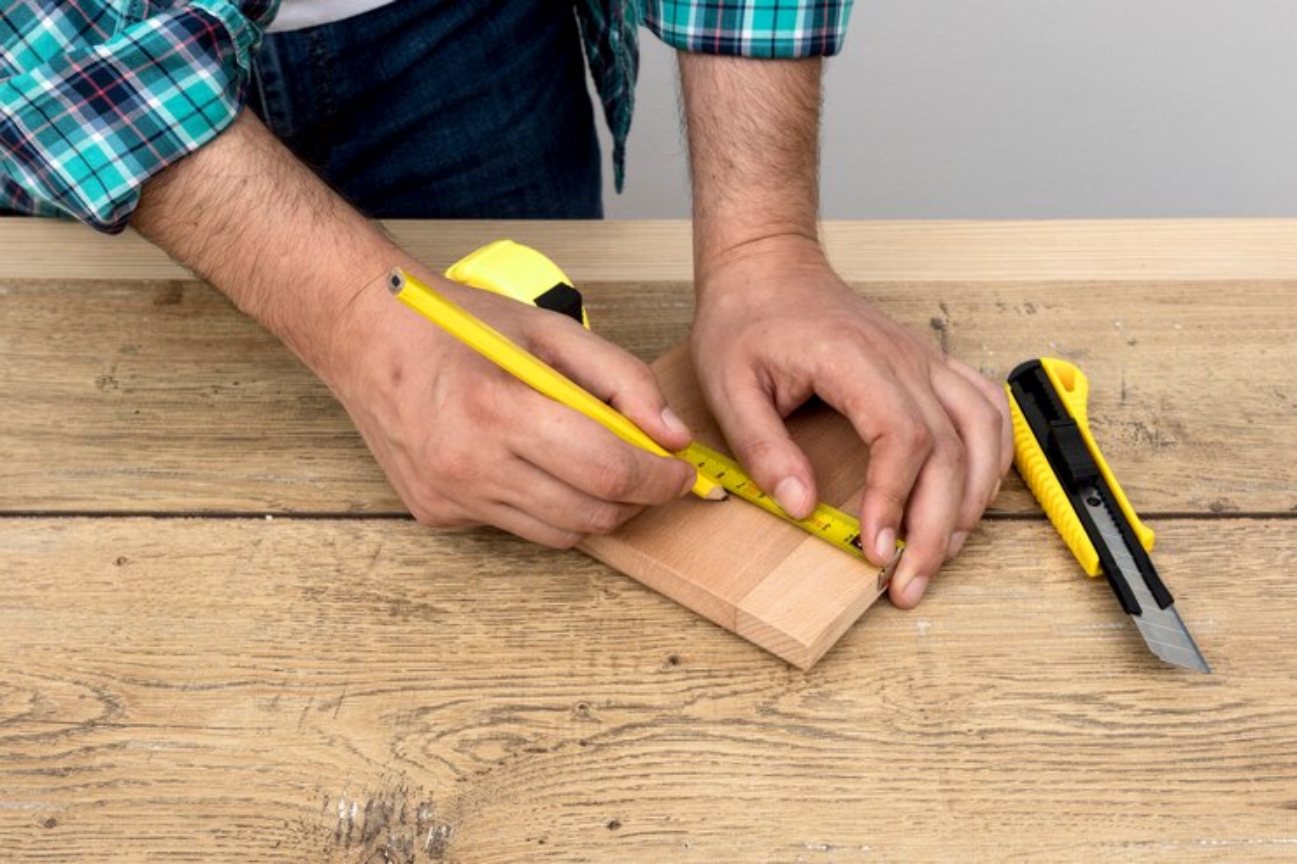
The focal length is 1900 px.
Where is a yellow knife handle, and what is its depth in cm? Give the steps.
Position in the image: (1050, 481)
Opposite edges: (1040, 360), (1099, 573)
Apparent size = √((1099 - 1040)² + (573 - 360)²) = 221 px
True size ≈ 10.2 cm
Distance = focal length × true size / apparent size = 1900 × 10.2 / 221 = 87.7 cm
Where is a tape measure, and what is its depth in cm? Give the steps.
Position in the image: (565, 300)
Opposite edges: (477, 251), (884, 584)
Apparent size = √((884 - 477)² + (584 - 251)²) = 526 px
True size ≈ 24.6 cm
Distance = focal length × true size / apparent size = 1900 × 24.6 / 526 = 88.9 cm
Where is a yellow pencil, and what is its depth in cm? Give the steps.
Position in the image: (528, 367)
Opposite edges: (388, 279), (724, 496)
Apparent size = √((724 - 388)² + (496 - 279)²) = 400 px
True size ≈ 16.7 cm
Distance = focal length × true size / apparent size = 1900 × 16.7 / 400 = 79.3 cm
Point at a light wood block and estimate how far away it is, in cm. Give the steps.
Position in the image: (754, 540)
Opposite edges: (656, 372), (842, 631)
Apparent size = √((842 - 656)² + (631 - 372)²) = 319 px
True size ≈ 13.8 cm
Distance = focal length × true size / apparent size = 1900 × 13.8 / 319 = 82.2 cm
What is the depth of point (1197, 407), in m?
0.92
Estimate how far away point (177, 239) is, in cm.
90.4
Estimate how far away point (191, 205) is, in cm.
89.3
